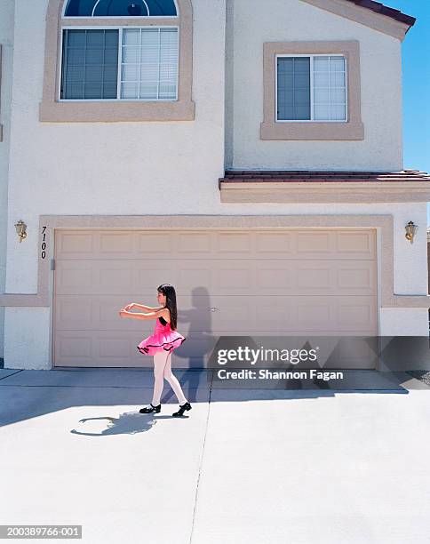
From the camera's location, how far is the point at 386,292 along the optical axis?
26.2 feet

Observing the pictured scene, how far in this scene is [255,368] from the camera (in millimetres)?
8172

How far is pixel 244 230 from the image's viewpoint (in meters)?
8.41

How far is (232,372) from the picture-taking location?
8.02 m

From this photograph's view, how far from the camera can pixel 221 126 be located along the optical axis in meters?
8.23

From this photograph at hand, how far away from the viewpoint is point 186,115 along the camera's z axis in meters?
8.20

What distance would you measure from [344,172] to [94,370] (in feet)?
19.3

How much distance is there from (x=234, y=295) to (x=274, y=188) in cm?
207

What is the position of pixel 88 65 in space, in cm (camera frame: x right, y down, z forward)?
(-240, -392, 860)

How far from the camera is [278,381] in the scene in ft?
24.1

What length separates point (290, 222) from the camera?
8164 millimetres

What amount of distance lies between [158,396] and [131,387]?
1.56 m

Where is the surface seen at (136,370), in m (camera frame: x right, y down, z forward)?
(-1.43, 1.78, 8.23)

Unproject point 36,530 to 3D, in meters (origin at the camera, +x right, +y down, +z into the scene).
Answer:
(-1.19, 1.72, 3.02)

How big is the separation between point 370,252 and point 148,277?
4.10m

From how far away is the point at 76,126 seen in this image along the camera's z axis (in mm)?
8328

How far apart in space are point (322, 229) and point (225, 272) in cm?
197

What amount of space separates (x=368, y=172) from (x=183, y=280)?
4.00 m
